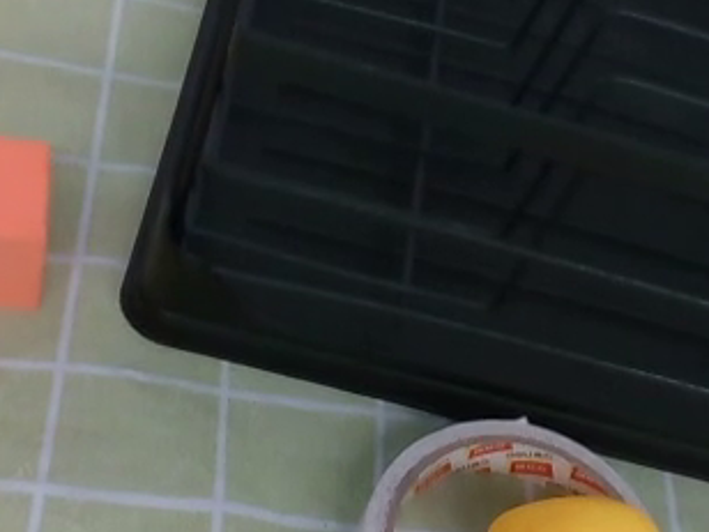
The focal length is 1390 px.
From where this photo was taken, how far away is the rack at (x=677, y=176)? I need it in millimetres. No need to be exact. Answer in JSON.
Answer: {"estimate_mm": 352}
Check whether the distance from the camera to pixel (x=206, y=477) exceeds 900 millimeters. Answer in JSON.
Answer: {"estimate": false}
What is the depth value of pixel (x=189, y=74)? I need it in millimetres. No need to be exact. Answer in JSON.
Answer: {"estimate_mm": 513}
